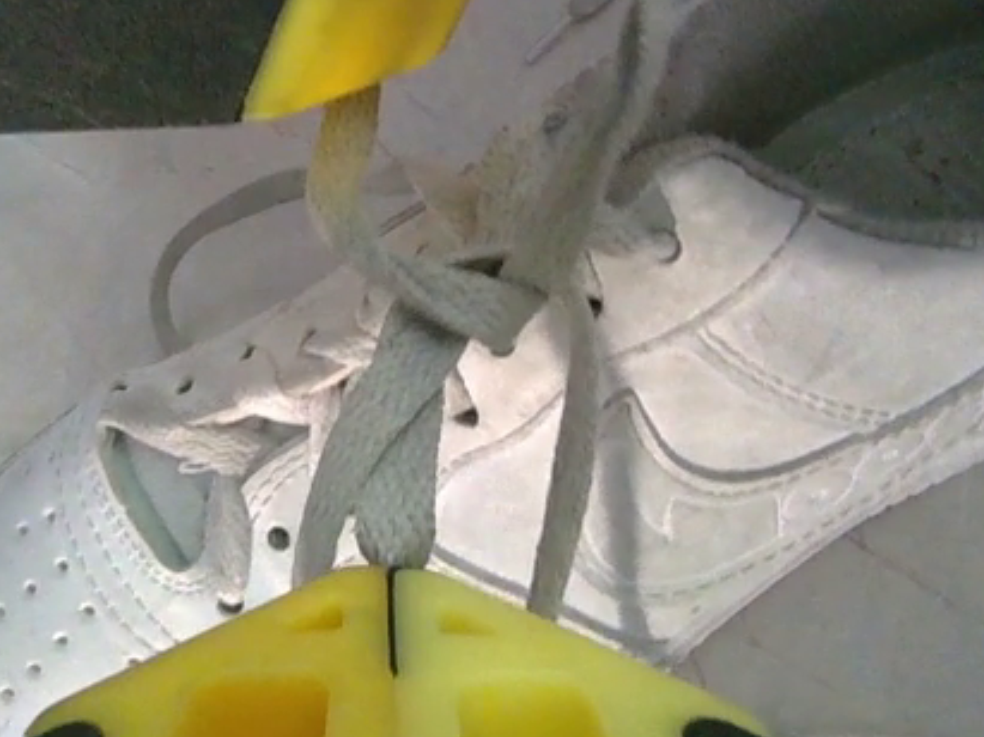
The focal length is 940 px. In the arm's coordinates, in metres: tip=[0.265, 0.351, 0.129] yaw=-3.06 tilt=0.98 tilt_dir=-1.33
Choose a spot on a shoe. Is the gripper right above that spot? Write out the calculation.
Shoe: pixel (831, 314)
Going straight down, the gripper lands at: (523, 707)
Gap right in the image ≈ 0.052 m
Gap up in the image ≈ 0.039 m
Image right, in the arm's axes = (cos(yaw), sin(yaw)) = (cos(-3.06), sin(-3.06)) = (-0.997, -0.082)
Image up, in the arm's axes = (-sin(yaw), cos(yaw)) = (0.082, -0.997)
Move = gap right · image right + gap up · image up = 0.052 · (-0.997, -0.082) + 0.039 · (0.082, -0.997) = (-0.049, -0.043) m
Goal = tip + move = (0.265, 0.351) + (-0.049, -0.043) = (0.216, 0.308) m
Length of the move = √((-0.049)² + (-0.043)²) = 0.065 m
Lined up (within 0.02 m)? 0.065 ≥ 0.02, so no
